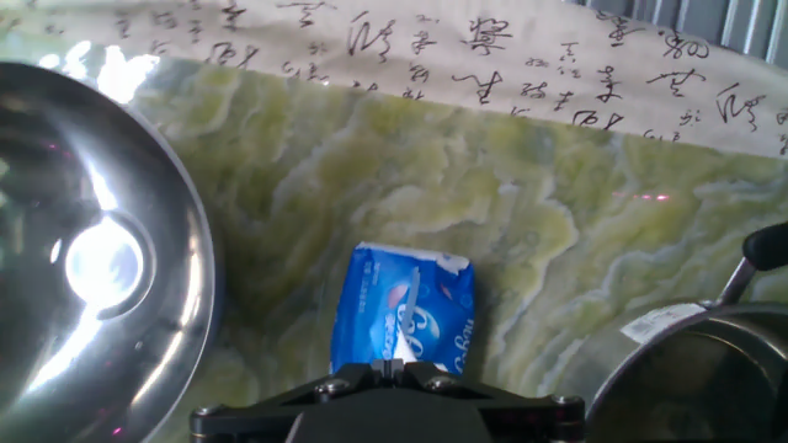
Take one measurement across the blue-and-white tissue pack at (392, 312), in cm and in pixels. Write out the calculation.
Physical size ≈ 10.5 cm
Opposite edges: (339, 306), (472, 323)
Size in the image = √((472 - 339)² + (323 - 306)²) = 134 px
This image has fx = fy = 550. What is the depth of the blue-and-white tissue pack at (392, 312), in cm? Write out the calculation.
Distance = focal length · physical size / size in the image = 550 · 10.5 / 134 = 43.1 cm
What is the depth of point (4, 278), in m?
0.440
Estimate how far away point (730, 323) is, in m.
0.410
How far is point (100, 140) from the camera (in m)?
0.393
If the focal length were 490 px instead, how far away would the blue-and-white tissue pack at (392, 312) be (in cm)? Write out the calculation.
Distance = focal length · physical size / size in the image = 490 · 10.5 / 134 = 38.4 cm
